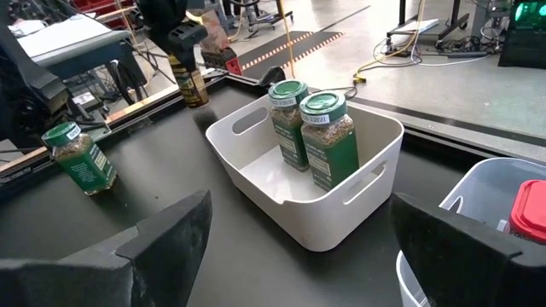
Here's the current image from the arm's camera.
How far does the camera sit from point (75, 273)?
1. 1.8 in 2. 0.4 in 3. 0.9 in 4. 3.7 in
1.
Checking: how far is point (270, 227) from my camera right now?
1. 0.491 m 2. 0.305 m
2.
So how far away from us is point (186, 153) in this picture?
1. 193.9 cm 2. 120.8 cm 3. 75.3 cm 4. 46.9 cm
4.
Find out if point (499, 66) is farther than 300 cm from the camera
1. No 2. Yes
1.
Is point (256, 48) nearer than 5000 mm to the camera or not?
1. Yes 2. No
1.
